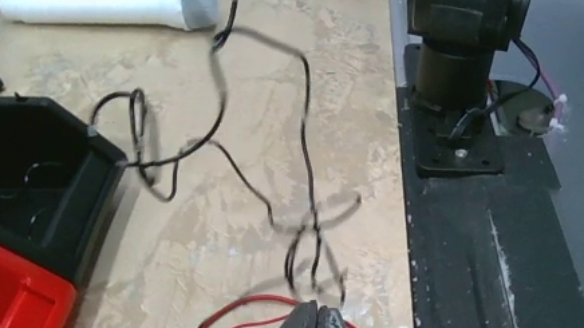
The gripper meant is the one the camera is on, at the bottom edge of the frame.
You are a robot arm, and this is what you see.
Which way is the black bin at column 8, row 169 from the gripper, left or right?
left
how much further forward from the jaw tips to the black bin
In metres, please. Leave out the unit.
0.212
